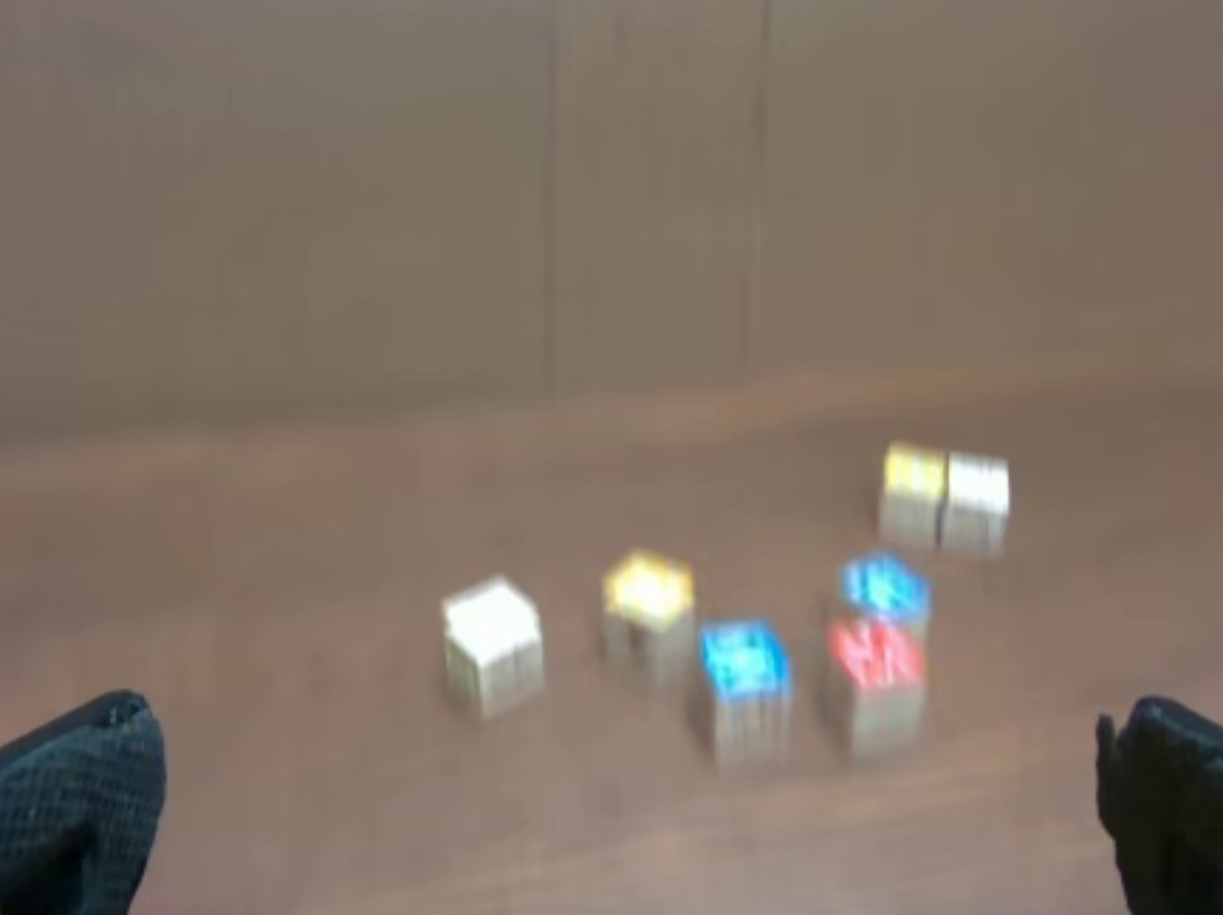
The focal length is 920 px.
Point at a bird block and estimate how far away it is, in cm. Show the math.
Pixel: (490, 614)
Opposite edges: (488, 583), (499, 713)
Size in the image = √((499 − 488)² + (713 − 583)²) = 130 px
True size ≈ 5.2 cm
Distance = focal length × true size / size in the image = 920 × 5.2 / 130 = 36.8 cm
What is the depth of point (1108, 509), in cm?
52.2
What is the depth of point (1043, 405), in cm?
65.1
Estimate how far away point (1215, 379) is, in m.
0.70
